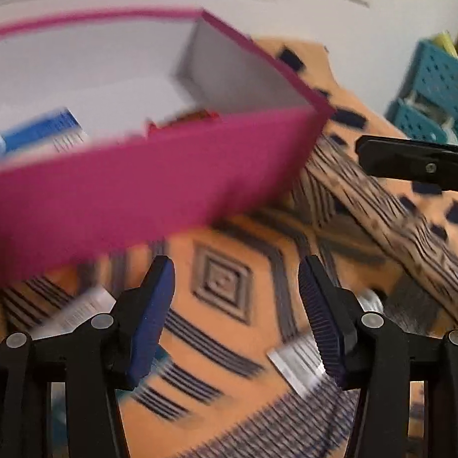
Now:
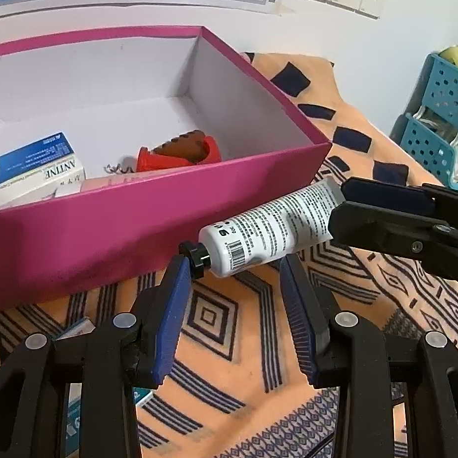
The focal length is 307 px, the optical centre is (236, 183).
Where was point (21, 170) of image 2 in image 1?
[27, 142]
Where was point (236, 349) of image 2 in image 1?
[252, 313]
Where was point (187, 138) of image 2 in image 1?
[190, 114]
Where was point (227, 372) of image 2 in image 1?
[245, 335]
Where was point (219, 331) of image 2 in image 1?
[234, 295]
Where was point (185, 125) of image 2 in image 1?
[186, 102]
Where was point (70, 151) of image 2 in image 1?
[76, 125]
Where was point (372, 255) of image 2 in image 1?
[375, 222]
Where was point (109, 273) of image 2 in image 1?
[120, 238]
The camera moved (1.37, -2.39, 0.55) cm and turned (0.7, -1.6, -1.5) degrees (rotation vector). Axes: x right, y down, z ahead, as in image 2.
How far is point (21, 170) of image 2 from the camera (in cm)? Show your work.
Same point in image 1: (27, 142)
Lens distortion: too large to triangulate
Depth ~ 21.7 cm
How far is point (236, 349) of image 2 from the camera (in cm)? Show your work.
Same point in image 1: (252, 313)
Lens distortion: too large to triangulate
Depth ~ 19.1 cm
